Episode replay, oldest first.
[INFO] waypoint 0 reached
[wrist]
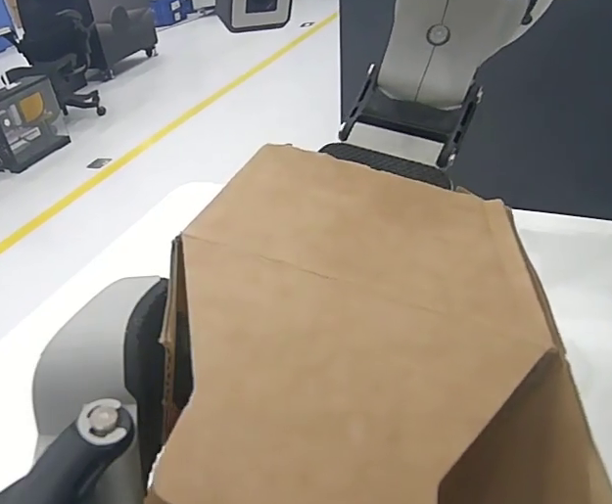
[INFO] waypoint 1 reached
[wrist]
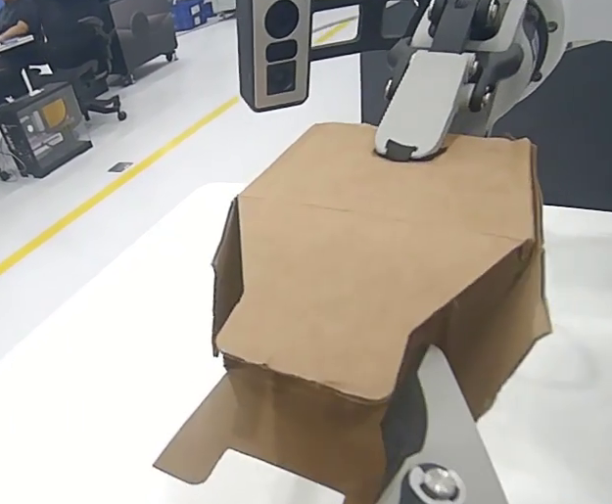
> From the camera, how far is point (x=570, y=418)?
approx. 34.2 centimeters
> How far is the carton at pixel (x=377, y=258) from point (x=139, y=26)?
approx. 468.2 centimeters
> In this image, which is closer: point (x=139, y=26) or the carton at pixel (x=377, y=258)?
the carton at pixel (x=377, y=258)
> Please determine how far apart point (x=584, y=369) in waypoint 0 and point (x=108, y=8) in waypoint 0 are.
approx. 450.7 centimeters
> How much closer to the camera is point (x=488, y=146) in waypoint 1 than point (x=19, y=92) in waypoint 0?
238.7 centimeters
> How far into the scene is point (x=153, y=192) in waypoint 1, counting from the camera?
approx. 224.0 centimeters
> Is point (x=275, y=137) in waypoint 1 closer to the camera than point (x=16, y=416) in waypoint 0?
no
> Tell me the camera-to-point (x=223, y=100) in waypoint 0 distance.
approx. 312.4 centimeters
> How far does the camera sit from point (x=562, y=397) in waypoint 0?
approx. 10.0 centimeters
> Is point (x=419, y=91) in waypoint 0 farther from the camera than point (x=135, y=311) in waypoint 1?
no
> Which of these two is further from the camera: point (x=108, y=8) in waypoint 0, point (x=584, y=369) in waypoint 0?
point (x=108, y=8) in waypoint 0
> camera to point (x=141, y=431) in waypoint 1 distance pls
approx. 34.5 centimeters
